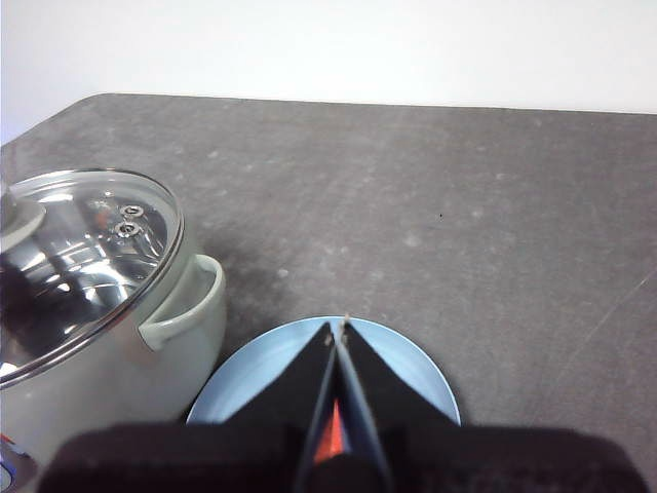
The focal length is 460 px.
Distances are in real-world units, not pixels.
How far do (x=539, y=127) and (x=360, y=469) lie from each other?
66.9cm

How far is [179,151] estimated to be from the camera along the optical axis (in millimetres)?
741

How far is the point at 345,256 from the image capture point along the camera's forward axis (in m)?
0.50

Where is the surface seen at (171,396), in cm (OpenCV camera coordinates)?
(-11.9, 11.0, 33.6)

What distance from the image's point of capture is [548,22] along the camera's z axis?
630 millimetres

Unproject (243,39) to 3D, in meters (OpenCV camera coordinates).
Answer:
(-0.162, -0.358, 0.808)

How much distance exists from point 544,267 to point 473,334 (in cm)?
11.2

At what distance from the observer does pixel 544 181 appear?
0.56 metres

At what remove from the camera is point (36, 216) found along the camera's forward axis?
1.101ft

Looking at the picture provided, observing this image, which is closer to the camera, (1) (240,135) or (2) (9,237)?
(2) (9,237)

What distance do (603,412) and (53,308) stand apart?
472 mm

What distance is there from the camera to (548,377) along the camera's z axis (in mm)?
366

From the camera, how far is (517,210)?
0.53 m

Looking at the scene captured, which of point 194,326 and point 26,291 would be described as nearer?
point 194,326

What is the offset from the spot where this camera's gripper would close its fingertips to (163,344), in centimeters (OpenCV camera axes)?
(-11.4, 4.0, 17.4)

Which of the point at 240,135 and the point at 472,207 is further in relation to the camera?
the point at 240,135

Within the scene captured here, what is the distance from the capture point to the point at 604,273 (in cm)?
43.9

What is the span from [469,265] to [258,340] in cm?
22.2

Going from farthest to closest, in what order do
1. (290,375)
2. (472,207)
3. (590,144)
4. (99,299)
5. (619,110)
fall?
(619,110) > (590,144) > (472,207) > (99,299) > (290,375)

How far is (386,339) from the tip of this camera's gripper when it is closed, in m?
0.26

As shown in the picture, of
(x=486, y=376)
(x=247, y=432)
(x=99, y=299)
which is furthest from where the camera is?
(x=99, y=299)

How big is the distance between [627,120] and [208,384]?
639mm

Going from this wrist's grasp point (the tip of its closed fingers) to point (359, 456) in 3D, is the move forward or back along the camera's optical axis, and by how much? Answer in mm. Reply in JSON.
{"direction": "back", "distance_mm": 42}

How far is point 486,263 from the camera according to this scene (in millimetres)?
468

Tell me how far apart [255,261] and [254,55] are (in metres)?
0.47

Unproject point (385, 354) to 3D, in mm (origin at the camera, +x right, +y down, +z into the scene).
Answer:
(41, 92, 387)

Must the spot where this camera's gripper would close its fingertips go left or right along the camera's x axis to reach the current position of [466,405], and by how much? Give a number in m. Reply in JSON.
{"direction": "right", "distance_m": 0.100}
